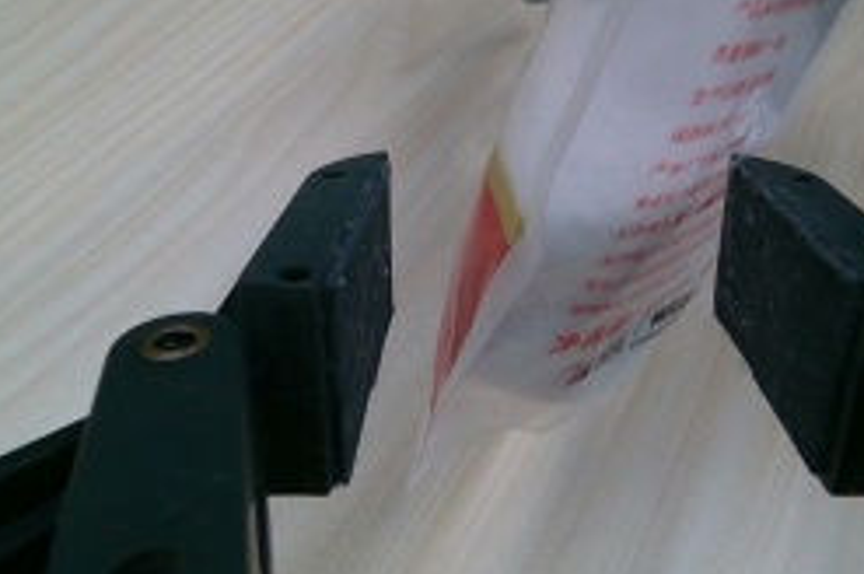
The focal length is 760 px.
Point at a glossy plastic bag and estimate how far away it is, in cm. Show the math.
Location: (676, 127)
Edge pixels: (543, 33), (762, 143)
Apparent size = sqrt((762 - 543)^2 + (143 - 33)^2) = 245 px
Real size ≈ 3.6 cm
Depth = focal length * real size / apparent size = 760 * 3.6 / 245 = 11.2 cm
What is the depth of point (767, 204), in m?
0.10
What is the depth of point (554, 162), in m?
0.12
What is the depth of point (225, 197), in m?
0.26
